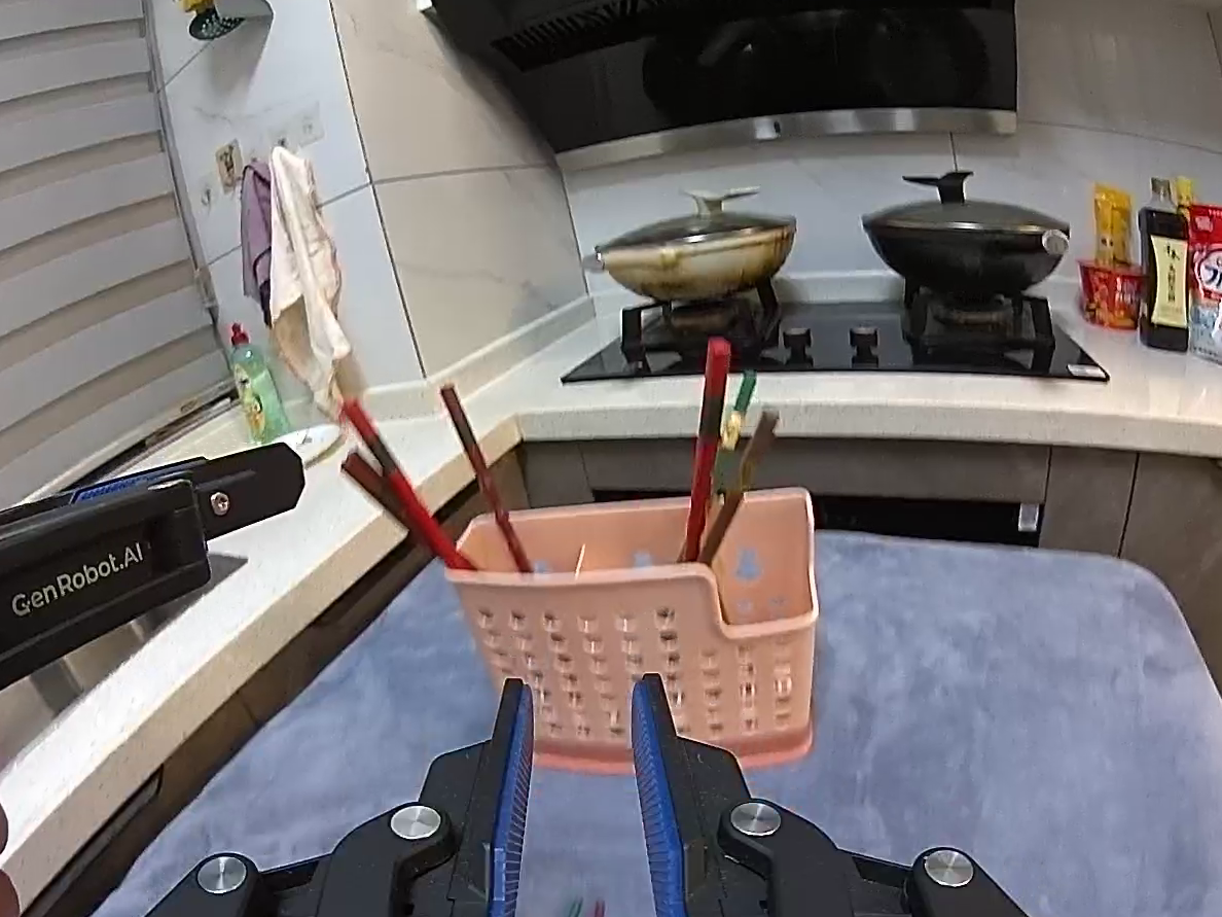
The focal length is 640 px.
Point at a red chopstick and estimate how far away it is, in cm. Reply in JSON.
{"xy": [716, 373], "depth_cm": 22.9}
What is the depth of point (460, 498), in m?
0.754
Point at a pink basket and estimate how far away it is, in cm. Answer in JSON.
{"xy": [613, 614], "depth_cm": 30.5}
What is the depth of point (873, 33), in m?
0.690
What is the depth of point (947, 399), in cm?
60.0
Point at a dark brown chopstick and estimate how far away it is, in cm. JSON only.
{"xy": [767, 419], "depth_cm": 24.2}
